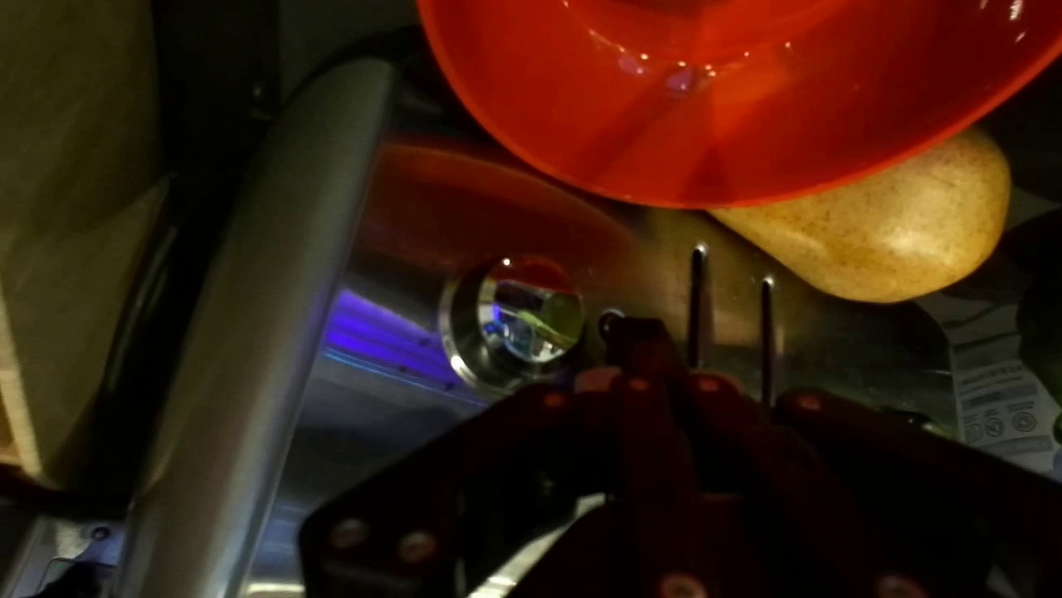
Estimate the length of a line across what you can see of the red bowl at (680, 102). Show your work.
True size ≈ 12.1 cm
Edges: (465, 104), (996, 104)
Size in the image = 996 - 465 = 531 px
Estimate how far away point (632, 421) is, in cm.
10.9
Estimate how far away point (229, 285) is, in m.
0.16
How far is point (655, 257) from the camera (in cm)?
19.1
